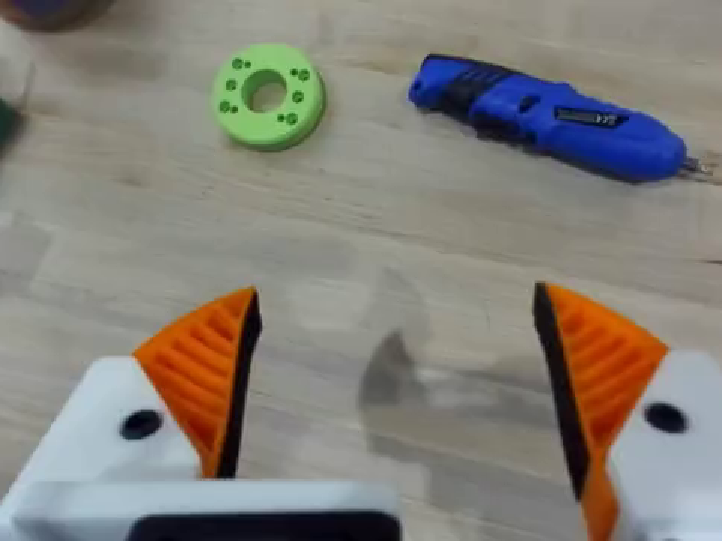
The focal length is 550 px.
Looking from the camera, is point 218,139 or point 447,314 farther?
point 218,139

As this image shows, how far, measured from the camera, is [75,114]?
0.490 metres

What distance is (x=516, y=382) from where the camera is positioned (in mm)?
401

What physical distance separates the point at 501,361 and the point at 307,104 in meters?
0.249

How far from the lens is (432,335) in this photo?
41.5cm

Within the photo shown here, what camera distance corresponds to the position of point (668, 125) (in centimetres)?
41.3

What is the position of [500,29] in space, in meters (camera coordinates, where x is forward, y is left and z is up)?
(0.445, -0.115, 0.199)

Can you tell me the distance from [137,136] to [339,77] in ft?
0.589

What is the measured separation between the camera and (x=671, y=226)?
401mm

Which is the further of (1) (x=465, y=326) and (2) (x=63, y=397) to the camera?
(2) (x=63, y=397)

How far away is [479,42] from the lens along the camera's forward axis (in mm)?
446

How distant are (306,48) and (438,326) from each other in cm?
26.0

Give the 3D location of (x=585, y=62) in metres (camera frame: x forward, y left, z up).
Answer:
(0.430, -0.180, 0.167)

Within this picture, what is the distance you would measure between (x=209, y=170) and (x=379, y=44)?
6.98 inches

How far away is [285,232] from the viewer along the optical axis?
445 millimetres

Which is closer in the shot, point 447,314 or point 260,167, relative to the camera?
point 447,314

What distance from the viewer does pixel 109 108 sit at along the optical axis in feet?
1.596
